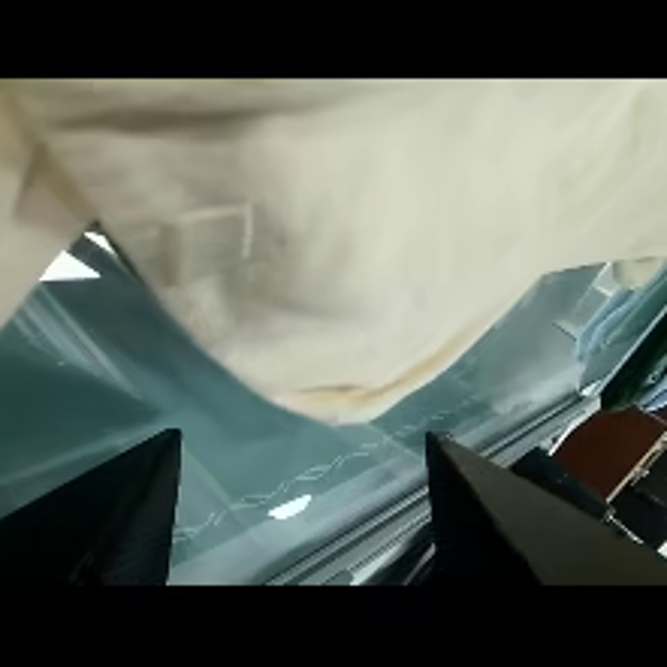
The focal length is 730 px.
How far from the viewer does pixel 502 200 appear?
0.757 feet

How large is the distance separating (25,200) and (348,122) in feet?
0.226

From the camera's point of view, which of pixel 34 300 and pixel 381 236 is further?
pixel 381 236

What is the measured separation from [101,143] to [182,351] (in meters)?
0.061

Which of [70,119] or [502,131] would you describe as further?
[502,131]

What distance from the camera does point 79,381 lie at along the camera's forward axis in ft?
0.466

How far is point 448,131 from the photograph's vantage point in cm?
18.1

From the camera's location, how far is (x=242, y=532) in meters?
0.255

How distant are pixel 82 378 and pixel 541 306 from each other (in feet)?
0.848

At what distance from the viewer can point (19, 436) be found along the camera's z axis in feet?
0.457

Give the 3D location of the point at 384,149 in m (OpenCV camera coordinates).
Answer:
(0.012, -0.042, 0.165)

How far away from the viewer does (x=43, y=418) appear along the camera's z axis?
141mm

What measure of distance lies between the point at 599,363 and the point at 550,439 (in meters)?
0.081

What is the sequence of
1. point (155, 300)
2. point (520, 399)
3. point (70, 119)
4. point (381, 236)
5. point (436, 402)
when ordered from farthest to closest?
point (520, 399), point (436, 402), point (381, 236), point (155, 300), point (70, 119)

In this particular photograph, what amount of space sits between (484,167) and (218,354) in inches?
3.72

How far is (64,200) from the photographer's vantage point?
0.112m

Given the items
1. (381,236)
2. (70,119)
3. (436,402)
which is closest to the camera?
(70,119)

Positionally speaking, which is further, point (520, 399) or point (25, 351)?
point (520, 399)

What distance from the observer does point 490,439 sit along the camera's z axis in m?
0.458

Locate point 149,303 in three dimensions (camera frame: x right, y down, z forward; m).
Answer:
(-0.036, -0.006, 0.143)

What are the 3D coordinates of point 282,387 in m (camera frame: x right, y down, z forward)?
(-0.014, 0.015, 0.202)

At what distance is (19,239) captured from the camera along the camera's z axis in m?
0.111

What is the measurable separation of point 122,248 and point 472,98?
0.099m
